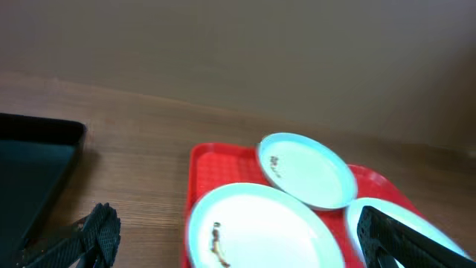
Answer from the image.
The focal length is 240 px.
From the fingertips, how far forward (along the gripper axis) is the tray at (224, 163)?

288 mm

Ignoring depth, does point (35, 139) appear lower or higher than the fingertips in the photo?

higher

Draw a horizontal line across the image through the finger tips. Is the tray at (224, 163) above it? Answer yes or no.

yes

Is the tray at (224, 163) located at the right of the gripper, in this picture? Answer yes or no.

no

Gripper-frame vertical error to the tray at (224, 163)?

160 mm down

